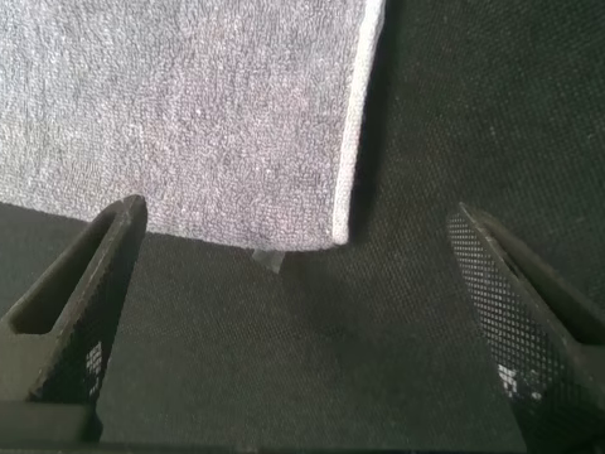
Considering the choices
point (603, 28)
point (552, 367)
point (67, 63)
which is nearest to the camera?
point (552, 367)

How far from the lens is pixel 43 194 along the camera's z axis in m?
0.19

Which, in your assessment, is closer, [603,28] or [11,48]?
[603,28]

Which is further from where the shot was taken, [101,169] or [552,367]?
[101,169]

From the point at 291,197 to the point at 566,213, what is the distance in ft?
0.33

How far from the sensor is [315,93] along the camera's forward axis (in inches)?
6.20

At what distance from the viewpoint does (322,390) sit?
0.630ft

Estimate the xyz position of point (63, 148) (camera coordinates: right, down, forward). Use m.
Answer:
(-0.112, -0.037, 0.181)

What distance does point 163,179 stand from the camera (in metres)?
0.18

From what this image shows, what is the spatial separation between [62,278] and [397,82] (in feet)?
0.43

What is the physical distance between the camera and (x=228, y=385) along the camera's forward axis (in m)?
0.20

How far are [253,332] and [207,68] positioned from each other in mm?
118

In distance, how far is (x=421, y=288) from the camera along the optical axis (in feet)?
0.57

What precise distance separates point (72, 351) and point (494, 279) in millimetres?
95

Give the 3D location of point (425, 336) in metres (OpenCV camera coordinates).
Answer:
(0.051, 0.046, 0.178)

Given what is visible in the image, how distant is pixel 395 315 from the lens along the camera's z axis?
0.585ft

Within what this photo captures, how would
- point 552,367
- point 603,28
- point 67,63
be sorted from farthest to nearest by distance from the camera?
point 67,63
point 603,28
point 552,367

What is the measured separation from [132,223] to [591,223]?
0.16 m

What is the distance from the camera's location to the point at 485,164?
0.525 ft

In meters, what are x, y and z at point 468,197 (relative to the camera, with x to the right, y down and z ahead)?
(0.063, -0.011, 0.163)

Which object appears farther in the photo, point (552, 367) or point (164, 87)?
point (164, 87)

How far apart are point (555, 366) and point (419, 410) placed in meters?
0.12

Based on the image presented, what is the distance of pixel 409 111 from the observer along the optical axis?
16.0 cm
